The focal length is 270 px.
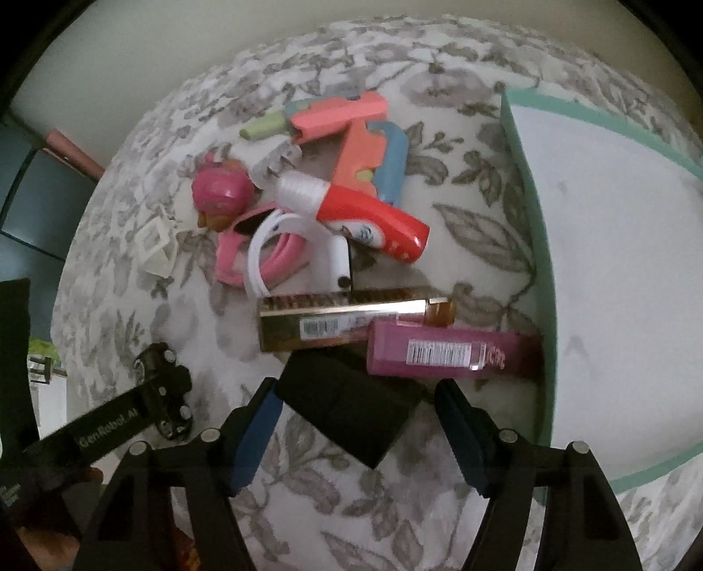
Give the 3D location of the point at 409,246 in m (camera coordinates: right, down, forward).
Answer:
(0.024, -0.029, 0.119)

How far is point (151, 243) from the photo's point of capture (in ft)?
0.561

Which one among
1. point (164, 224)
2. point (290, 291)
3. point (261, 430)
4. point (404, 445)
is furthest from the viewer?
point (164, 224)

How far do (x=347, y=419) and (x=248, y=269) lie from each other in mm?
73

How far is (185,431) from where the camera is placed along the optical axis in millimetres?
143

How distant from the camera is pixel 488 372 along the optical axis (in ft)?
0.325

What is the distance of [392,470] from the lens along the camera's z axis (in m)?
0.114

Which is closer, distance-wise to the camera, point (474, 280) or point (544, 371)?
point (544, 371)

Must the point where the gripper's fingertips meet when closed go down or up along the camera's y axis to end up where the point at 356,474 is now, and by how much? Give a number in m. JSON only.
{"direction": "down", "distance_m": 0.046}

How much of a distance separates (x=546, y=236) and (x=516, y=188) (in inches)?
2.35

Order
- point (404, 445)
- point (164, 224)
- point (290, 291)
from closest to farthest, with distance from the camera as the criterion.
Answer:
point (404, 445)
point (290, 291)
point (164, 224)

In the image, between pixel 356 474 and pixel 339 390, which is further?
pixel 356 474

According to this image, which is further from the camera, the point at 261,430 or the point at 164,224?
the point at 164,224

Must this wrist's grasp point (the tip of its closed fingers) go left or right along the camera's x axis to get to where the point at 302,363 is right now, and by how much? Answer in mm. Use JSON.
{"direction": "left", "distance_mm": 21}

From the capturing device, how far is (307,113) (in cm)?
14.2

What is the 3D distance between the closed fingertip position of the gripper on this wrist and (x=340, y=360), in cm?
3.8

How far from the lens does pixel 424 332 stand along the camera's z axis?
0.312 feet

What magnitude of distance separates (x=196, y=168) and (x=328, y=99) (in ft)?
0.522

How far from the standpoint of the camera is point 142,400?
112 mm

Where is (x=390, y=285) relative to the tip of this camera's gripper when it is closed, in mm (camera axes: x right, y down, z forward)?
(17, -49, 7)

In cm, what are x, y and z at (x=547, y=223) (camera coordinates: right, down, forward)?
(10.6, -4.8, 11.8)

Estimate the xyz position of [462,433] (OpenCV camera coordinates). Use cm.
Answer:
(3.6, 4.1, 7.9)

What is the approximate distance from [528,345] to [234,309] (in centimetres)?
16.3

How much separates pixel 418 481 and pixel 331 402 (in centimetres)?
6.7

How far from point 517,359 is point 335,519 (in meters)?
0.123

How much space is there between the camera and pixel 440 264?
0.132 meters

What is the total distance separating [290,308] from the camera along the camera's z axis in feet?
0.306
